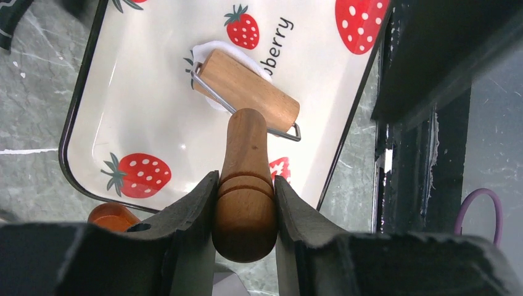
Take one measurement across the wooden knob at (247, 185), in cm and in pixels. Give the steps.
Physical span: about 2.5 cm
Edge pixels: (220, 182), (272, 189)
Apparent span = sqrt((272 - 220)^2 + (189 - 182)^2) = 52 px
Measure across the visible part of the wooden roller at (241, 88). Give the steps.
Physical span: about 9.4 cm
Edge pixels: (204, 63), (293, 123)
Apparent span = sqrt((293 - 204)^2 + (123 - 63)^2) = 107 px
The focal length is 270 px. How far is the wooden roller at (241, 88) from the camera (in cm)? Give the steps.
Depth = focal length * physical span / apparent span = 270 * 9.4 / 107 = 23.7 cm
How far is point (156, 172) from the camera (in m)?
0.272
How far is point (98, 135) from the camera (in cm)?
25.5
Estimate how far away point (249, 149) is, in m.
0.146
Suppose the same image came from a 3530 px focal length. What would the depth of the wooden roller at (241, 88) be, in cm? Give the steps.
Depth = focal length * physical span / apparent span = 3530 * 9.4 / 107 = 310.1 cm
